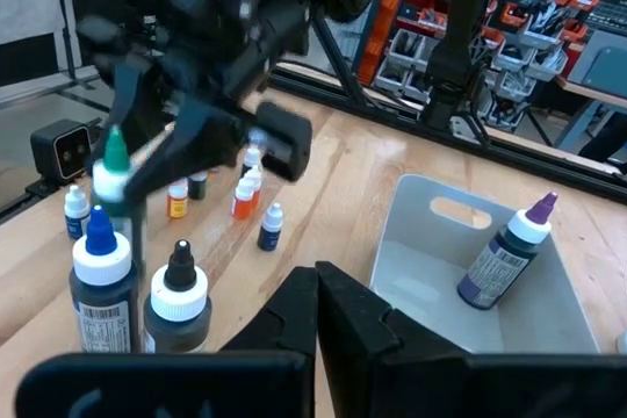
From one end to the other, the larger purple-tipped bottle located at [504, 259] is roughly 5 inches.
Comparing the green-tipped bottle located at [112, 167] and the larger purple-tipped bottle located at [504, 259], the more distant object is the larger purple-tipped bottle.
